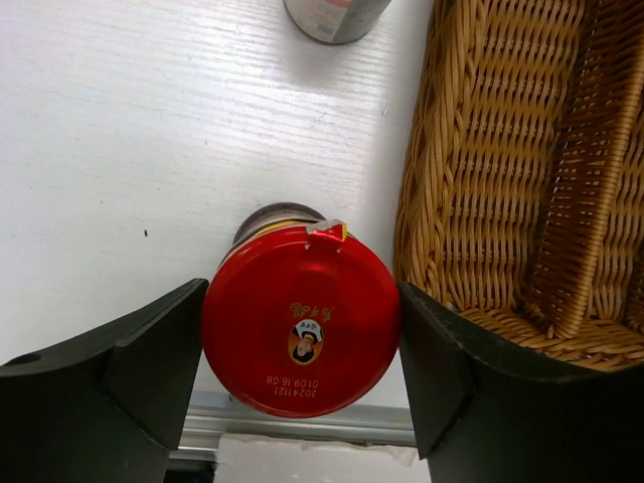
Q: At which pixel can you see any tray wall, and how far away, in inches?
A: (443, 191), 7.9 in
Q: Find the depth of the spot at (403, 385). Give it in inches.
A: Roughly 11.2 in.
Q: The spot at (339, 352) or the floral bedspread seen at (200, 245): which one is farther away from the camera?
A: Not found.
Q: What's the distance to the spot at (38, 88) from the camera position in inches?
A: Roughly 8.9 in.
